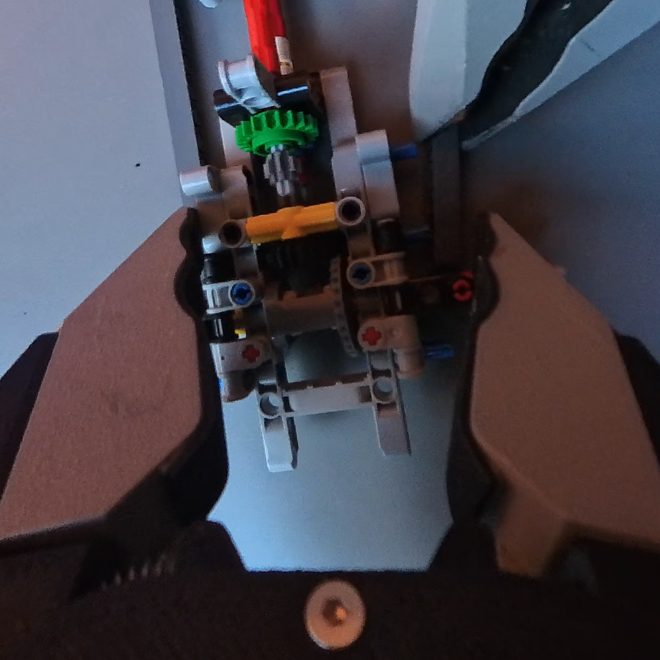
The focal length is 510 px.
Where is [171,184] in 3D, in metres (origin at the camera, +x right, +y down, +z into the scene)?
(-0.050, -0.048, 0.158)

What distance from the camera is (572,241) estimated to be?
0.479 feet

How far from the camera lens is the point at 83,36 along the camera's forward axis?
154 millimetres

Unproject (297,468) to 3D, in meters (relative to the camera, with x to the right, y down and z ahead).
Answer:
(-0.009, 0.041, 0.166)

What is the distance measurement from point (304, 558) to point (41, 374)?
4.45 inches

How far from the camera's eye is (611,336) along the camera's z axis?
0.089 metres

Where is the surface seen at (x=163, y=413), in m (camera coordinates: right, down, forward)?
(-0.024, 0.011, 0.078)

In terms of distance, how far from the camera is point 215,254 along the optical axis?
0.454ft

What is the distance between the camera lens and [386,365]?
13.7 centimetres

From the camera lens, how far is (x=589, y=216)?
0.144m

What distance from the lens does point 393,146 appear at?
135 millimetres

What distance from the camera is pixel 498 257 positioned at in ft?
0.352

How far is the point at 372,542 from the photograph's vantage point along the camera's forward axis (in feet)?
0.546
